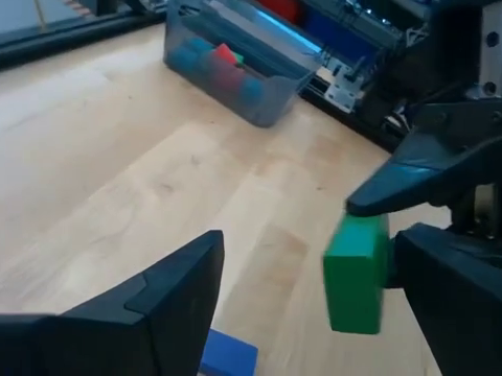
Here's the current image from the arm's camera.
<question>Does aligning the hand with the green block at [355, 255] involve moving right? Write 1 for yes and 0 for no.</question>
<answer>1</answer>
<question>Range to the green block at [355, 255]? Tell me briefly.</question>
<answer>Looks like 9.6 cm.</answer>
